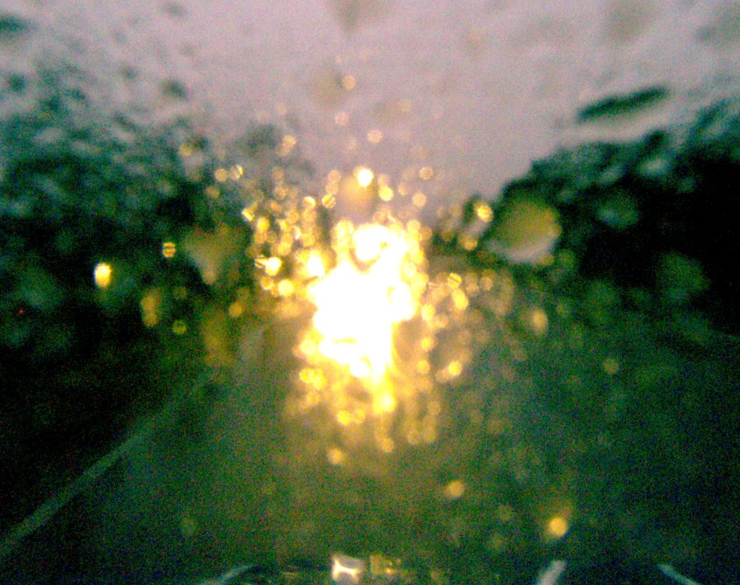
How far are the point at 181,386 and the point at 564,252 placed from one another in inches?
1108

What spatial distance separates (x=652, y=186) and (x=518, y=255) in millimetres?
17944

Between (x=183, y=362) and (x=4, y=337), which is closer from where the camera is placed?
(x=183, y=362)

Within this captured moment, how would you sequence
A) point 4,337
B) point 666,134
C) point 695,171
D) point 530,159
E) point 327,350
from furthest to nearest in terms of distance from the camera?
point 530,159, point 666,134, point 695,171, point 4,337, point 327,350

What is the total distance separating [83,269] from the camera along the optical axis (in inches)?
644

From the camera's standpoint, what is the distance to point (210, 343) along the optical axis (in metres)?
11.1

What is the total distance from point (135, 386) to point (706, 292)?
15317 millimetres

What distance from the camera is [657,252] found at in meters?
22.0

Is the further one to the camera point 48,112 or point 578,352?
point 48,112

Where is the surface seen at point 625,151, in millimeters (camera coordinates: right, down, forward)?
(10624, -5899, 25745)

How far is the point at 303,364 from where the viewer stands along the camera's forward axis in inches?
353

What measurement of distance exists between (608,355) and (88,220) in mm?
14294

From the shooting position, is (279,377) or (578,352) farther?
(578,352)

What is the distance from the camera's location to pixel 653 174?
24.4 metres

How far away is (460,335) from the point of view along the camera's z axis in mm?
11704

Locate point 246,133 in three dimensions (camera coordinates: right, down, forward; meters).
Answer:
(-12.37, -15.81, 59.93)

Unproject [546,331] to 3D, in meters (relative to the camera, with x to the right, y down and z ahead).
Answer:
(3.29, 0.72, 11.77)

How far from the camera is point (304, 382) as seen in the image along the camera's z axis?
26.0 feet

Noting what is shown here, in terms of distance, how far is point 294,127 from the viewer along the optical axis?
62.2m

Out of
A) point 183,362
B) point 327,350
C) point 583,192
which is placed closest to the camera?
point 183,362

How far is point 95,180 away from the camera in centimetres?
1542

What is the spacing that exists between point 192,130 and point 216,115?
2849mm

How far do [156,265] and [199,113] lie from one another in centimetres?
778
